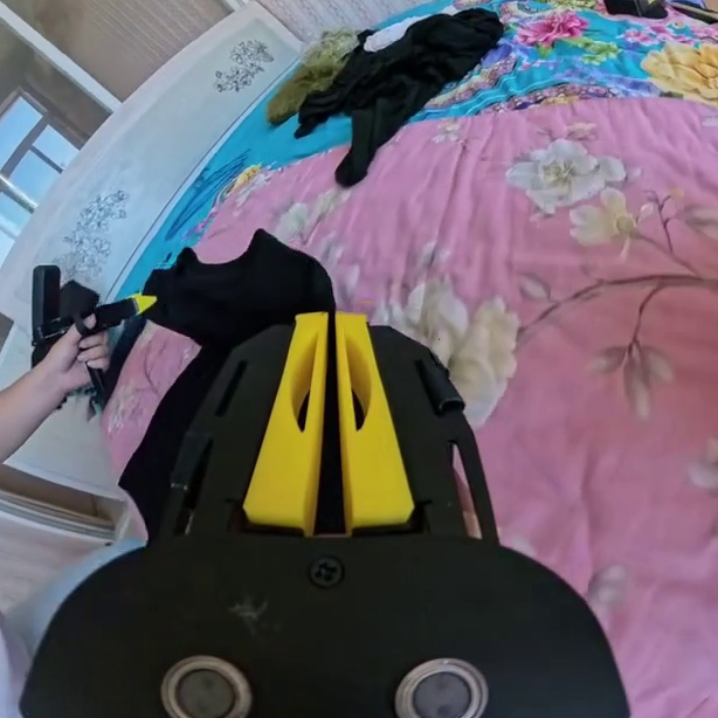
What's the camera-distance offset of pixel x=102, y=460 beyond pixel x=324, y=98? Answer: 615 millimetres
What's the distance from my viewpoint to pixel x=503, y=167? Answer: 307 millimetres
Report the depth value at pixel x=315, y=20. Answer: 1034 millimetres
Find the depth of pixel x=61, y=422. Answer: 1081 millimetres
